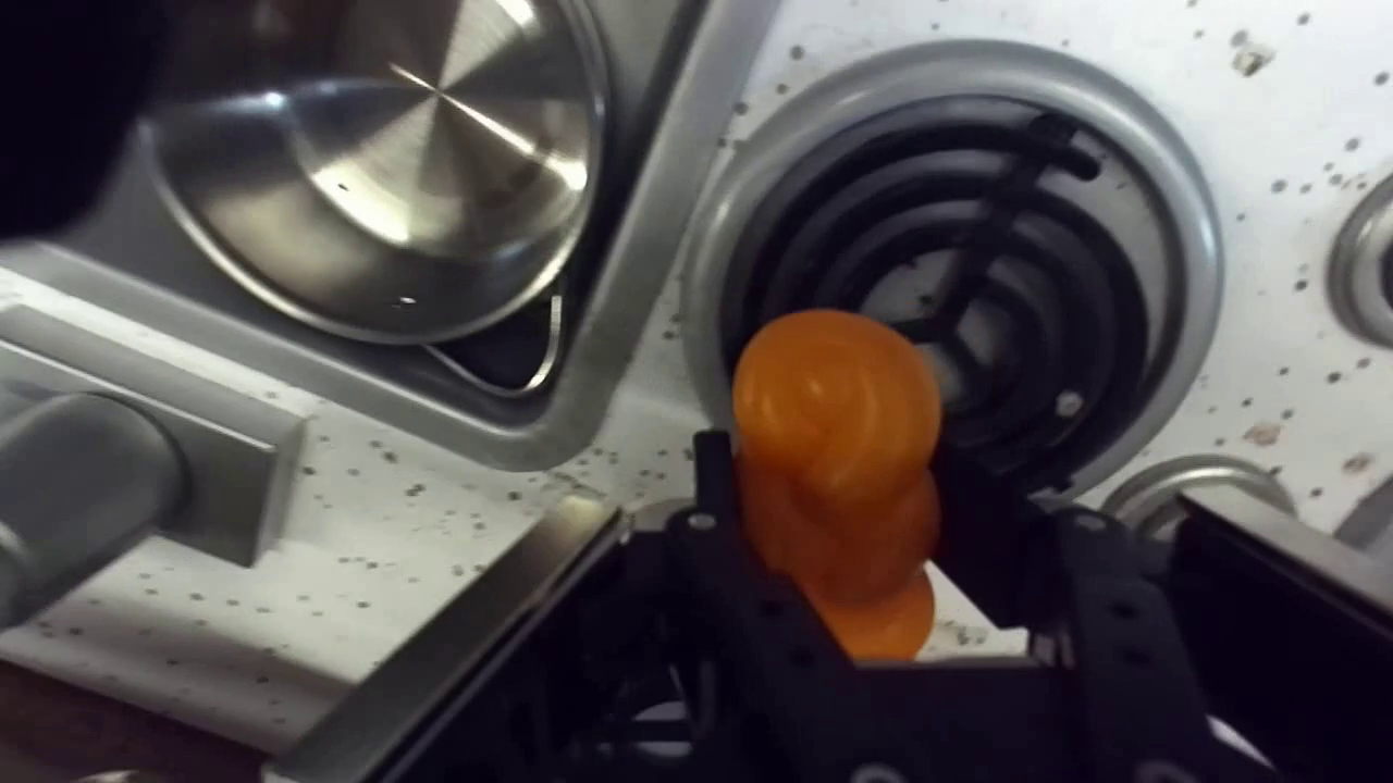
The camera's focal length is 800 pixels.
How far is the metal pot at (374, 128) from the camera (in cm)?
22.0
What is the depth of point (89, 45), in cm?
20.6
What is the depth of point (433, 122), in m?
0.210
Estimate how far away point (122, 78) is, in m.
0.210
